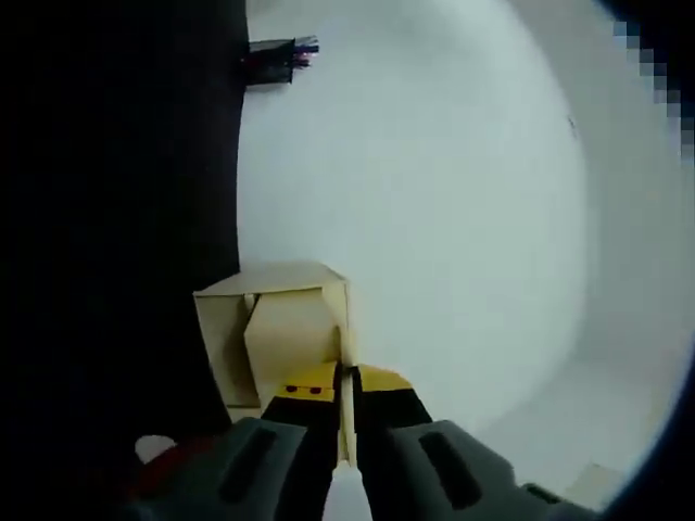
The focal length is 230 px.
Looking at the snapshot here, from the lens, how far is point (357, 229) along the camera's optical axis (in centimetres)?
41.4

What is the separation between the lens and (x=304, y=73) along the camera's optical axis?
0.349m

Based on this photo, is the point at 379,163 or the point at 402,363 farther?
the point at 402,363

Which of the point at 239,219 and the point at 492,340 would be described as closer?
the point at 239,219

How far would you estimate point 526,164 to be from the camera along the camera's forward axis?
0.528 meters

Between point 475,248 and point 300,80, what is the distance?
1.763 feet

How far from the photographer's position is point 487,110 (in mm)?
470

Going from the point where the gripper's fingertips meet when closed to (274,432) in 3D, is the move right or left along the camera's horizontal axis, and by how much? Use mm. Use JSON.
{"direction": "left", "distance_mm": 20}

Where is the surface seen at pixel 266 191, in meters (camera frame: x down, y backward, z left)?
(-0.121, -0.367, 0.147)

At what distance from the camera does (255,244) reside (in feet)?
1.223

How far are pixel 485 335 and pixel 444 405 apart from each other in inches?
9.25

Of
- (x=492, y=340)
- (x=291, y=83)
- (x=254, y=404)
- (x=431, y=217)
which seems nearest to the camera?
(x=254, y=404)

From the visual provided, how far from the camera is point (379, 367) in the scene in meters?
0.457

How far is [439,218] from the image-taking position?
0.455 m

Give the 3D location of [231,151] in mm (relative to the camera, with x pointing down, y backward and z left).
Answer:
(-181, -309, 196)

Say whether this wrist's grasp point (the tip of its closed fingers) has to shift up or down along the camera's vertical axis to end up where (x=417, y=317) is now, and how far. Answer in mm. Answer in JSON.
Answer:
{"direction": "down", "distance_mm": 69}

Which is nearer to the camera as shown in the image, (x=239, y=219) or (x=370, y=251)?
(x=239, y=219)

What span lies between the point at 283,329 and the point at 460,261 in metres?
0.465

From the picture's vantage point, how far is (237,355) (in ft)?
0.597

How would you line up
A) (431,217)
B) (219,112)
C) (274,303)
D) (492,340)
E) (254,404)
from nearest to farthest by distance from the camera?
(274,303)
(254,404)
(219,112)
(431,217)
(492,340)

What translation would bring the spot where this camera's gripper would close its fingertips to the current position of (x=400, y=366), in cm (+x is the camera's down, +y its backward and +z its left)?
(18.5, -34.6, -11.3)

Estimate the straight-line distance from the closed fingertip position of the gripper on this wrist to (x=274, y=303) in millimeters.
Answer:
66

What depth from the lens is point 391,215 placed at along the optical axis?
0.427 meters

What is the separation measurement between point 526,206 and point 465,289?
35.4cm

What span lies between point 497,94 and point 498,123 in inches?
5.27

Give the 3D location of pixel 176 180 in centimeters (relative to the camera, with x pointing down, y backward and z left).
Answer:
(-6.7, -14.0, 14.4)

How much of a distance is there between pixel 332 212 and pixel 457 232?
0.280m
